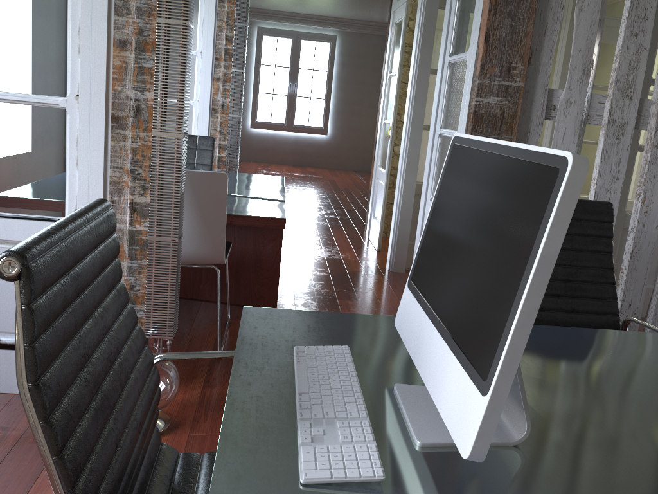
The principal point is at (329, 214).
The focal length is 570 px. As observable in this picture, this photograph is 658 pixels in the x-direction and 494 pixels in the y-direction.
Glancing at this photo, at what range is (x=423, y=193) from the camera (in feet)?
12.2

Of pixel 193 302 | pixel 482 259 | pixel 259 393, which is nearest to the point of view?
pixel 482 259

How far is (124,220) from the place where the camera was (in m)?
2.16

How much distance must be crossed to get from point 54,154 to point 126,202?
1.05 ft

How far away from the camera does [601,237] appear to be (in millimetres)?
1911

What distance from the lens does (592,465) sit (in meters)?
0.89

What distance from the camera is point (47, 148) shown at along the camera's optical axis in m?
2.12

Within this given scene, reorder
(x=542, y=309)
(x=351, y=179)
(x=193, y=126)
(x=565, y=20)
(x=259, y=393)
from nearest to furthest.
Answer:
(x=259, y=393) < (x=542, y=309) < (x=565, y=20) < (x=193, y=126) < (x=351, y=179)

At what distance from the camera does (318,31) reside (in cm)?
1139

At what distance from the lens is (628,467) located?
894 millimetres

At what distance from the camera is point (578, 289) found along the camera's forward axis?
6.17ft

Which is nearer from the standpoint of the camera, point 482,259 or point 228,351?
point 482,259

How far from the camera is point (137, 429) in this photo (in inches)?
40.6

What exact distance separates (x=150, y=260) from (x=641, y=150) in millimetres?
3274

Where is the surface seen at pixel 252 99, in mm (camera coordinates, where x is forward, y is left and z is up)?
(11432, 1530, 2324)

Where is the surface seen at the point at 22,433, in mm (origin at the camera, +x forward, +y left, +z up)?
(2027, 1091, -778)

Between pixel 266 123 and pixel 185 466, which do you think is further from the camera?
pixel 266 123

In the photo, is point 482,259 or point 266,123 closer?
point 482,259

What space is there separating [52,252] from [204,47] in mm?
4543

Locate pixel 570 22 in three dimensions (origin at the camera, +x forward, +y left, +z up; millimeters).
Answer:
(4413, -1872, 1490)

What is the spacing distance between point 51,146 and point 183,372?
1.14 metres

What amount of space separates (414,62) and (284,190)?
1.44m

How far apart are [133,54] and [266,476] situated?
169 cm
